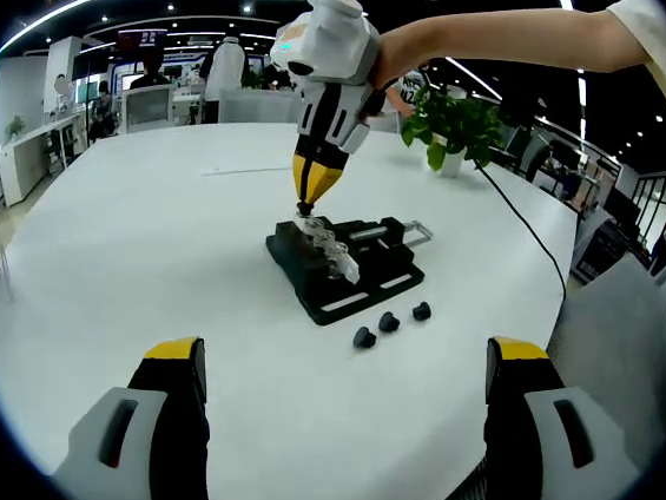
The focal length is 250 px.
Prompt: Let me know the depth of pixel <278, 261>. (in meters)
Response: Roughly 0.266 m from the viewpoint.

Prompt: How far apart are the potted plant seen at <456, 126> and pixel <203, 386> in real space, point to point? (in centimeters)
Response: It comes to 80.0 cm.

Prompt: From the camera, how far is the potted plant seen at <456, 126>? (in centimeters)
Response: Estimated at 61.4 cm.

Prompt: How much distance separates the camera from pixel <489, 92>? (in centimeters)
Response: 391.5 cm from the camera.

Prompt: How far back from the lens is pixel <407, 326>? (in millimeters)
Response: Maybe 228 mm.

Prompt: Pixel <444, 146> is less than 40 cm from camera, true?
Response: No

